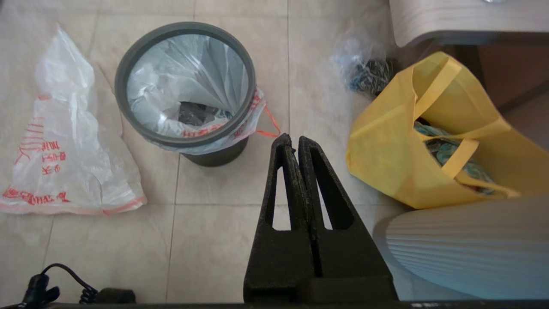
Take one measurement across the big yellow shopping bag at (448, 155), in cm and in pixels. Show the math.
Actual size ≈ 25.8 cm
Edge pixels: (401, 201), (496, 110)
Apparent size = √((496 - 401)² + (201 - 110)²) = 132 px
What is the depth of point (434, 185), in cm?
48.1
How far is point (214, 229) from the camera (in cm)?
72.2
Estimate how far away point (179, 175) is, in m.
0.76
